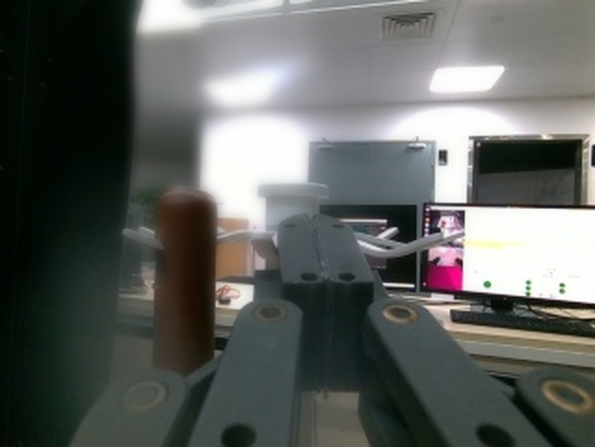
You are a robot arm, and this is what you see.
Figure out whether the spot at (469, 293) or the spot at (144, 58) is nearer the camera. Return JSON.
{"estimate": "spot at (469, 293)"}

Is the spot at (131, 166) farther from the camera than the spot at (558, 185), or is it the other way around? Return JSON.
{"estimate": "spot at (558, 185)"}

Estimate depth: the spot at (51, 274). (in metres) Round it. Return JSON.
{"estimate_m": 1.3}

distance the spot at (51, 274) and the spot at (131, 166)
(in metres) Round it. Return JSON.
{"estimate_m": 0.4}

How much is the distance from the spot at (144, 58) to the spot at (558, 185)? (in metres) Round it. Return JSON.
{"estimate_m": 4.1}

